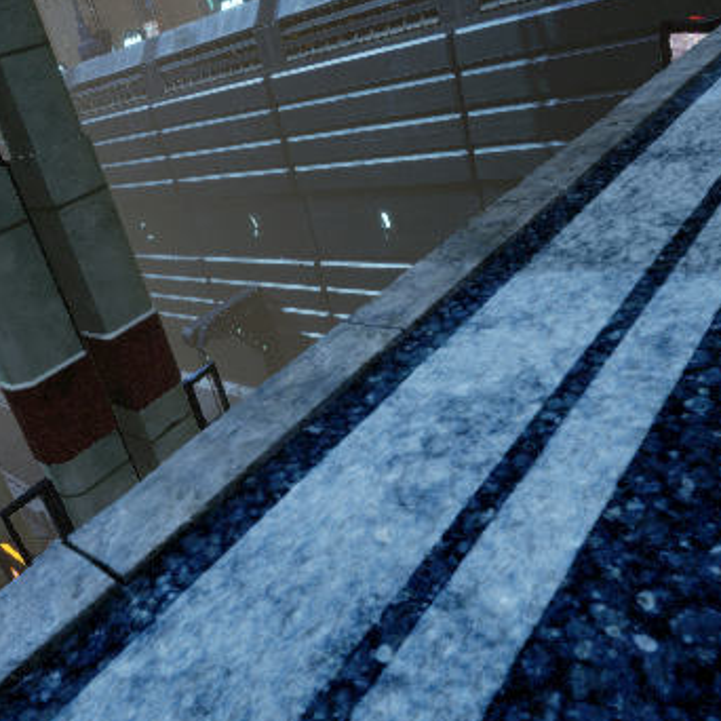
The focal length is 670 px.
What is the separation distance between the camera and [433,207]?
18.5 metres

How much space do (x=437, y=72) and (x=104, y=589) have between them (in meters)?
16.8

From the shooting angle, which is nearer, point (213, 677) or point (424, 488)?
point (213, 677)

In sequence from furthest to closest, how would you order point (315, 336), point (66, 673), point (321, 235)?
1. point (315, 336)
2. point (321, 235)
3. point (66, 673)

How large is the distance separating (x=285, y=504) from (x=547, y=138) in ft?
51.0

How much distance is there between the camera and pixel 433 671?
1.27m

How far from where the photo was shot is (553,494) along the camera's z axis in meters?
1.59

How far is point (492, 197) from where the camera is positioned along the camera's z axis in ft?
57.0

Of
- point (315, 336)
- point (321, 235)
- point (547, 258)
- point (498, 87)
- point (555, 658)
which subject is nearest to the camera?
point (555, 658)

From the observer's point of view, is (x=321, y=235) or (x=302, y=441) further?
(x=321, y=235)

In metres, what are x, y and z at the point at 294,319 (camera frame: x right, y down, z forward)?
(-2.49, -1.54, 24.00)

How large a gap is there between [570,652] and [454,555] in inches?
11.4

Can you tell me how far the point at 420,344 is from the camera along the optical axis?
2.36 metres

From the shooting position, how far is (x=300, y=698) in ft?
4.13

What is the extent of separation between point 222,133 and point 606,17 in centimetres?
1199

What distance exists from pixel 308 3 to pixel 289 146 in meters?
4.04

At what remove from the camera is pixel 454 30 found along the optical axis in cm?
1577

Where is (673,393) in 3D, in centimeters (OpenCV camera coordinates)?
(74, 7, 182)

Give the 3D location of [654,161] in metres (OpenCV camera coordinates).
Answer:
(1.38, -0.98, 3.46)

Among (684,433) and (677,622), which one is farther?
(684,433)

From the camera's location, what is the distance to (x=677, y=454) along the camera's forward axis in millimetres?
1631

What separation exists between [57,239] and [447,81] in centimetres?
1143

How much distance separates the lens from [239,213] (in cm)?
2309
